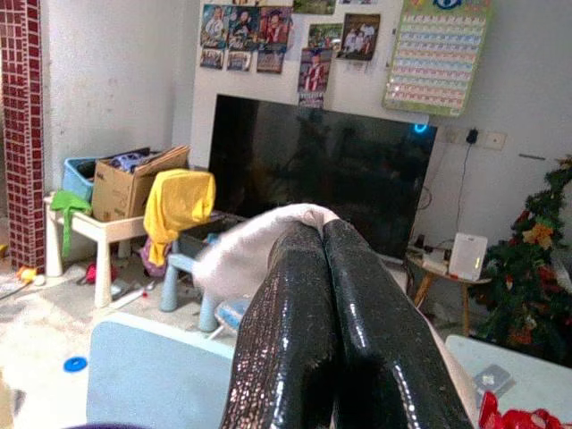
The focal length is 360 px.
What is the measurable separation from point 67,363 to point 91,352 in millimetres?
872

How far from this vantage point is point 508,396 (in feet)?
2.544

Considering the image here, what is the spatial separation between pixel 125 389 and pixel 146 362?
5.9 cm

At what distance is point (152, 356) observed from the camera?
53.0 cm

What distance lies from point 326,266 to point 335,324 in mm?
16

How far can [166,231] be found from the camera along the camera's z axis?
5.022 feet

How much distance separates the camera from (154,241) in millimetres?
1529

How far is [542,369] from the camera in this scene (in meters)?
0.885

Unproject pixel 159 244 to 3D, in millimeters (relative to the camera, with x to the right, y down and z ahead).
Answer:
(-531, 145, 1536)

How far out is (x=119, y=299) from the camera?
1.639 metres

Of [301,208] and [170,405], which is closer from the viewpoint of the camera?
[301,208]

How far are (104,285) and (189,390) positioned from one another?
1.219 meters

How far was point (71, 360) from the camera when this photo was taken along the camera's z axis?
1258 mm

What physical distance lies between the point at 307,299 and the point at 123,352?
57.6 centimetres

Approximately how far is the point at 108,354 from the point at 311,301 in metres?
0.597

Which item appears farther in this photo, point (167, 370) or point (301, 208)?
point (167, 370)

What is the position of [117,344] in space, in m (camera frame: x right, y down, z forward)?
(-0.253, 0.203, 0.546)

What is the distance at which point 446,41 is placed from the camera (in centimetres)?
160.7

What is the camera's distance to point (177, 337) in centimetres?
52.1

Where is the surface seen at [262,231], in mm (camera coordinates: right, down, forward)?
(-7, 7, 110)
